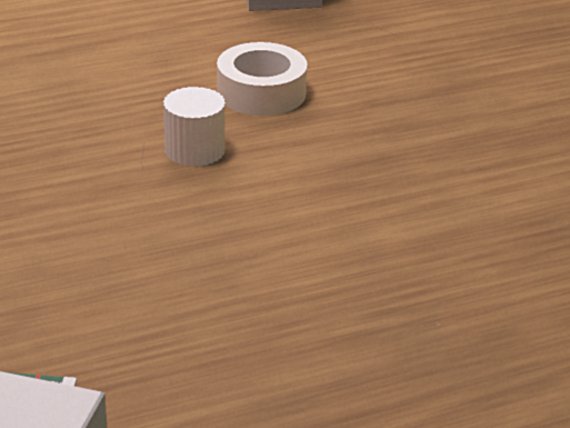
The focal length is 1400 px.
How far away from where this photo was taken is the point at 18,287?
63.9 centimetres

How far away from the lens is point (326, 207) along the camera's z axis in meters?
0.699

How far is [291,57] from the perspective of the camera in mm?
788

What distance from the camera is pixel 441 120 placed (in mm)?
772

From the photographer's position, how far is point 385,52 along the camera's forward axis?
83.6 centimetres

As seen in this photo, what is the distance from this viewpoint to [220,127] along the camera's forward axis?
2.373 feet

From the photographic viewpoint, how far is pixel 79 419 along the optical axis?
0.389 metres

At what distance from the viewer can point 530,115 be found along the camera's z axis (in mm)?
780

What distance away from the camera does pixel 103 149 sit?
29.06 inches
